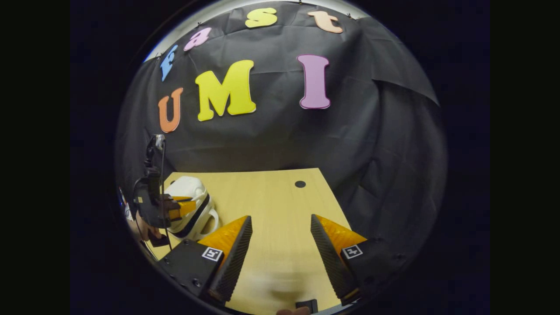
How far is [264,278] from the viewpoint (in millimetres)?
313

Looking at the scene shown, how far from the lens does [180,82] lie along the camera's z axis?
0.54 m

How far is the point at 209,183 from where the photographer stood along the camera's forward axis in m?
0.78

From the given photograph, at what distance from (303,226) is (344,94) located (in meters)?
0.75

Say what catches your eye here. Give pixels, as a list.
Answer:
- suitcase (187,187)

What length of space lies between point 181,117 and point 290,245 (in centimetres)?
91.1

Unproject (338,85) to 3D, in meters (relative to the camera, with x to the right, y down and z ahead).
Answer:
(0.315, -0.506, 0.578)

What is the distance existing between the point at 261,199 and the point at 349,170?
612 mm

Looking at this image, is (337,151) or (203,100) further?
(337,151)

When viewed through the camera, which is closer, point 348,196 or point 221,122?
point 221,122

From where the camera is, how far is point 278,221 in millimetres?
537

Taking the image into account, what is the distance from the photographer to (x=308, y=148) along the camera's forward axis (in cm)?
77.7

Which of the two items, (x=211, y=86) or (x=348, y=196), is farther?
(x=348, y=196)

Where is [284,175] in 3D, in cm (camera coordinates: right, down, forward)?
(3.5, 3.0, 82.2)

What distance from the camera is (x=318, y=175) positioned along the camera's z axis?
31.54 inches

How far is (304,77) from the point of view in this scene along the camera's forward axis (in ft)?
1.83

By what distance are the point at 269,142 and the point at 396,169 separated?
776 millimetres

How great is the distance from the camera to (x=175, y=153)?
2.491ft
